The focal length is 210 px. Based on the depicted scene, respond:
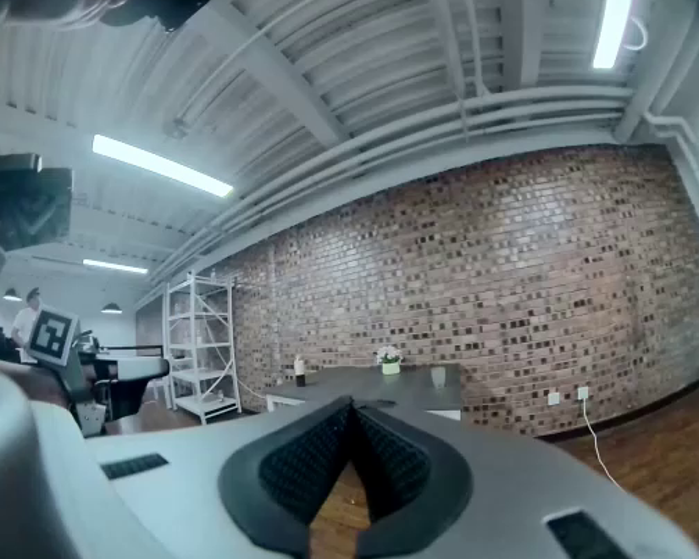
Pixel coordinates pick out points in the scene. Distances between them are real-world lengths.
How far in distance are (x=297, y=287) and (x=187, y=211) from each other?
218.9cm

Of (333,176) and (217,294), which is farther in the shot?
(217,294)

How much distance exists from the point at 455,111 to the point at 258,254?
259.1 centimetres

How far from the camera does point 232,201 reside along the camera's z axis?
8.650 ft

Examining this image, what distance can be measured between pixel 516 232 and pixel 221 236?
3424mm

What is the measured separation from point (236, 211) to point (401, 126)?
1.915 metres

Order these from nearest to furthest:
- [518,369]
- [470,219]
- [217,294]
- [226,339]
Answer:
[518,369]
[470,219]
[226,339]
[217,294]

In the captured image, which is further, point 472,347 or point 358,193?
point 358,193

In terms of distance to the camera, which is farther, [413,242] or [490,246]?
[413,242]

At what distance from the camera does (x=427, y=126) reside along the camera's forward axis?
5.189 ft

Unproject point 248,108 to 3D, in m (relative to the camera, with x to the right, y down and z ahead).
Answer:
(-0.881, -1.522, 1.472)

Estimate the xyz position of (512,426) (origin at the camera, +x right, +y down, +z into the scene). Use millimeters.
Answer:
(1244, 1097, 1126)

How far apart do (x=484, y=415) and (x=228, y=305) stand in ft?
10.474

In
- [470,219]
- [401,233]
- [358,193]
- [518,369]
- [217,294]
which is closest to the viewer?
[518,369]

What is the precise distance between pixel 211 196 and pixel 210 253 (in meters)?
1.370

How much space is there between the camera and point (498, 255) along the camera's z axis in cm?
140.8

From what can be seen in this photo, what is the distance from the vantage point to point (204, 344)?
2.305 meters

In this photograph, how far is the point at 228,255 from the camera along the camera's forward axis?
298.7 centimetres

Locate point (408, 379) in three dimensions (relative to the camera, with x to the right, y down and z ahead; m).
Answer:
(0.378, 0.635, 1.222)

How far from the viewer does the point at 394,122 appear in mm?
1407

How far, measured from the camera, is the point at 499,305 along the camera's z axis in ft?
4.433

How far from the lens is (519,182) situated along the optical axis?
54.50 inches

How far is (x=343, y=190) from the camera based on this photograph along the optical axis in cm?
215.9
